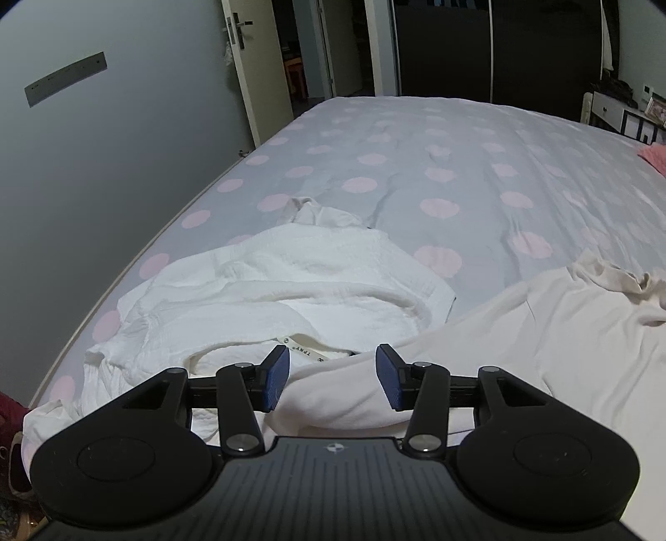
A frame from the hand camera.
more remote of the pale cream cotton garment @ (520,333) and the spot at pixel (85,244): the spot at pixel (85,244)
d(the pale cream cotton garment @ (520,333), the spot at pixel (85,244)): 61.3 inches
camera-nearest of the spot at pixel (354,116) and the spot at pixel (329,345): the spot at pixel (329,345)
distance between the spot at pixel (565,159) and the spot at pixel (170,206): 72.5 inches
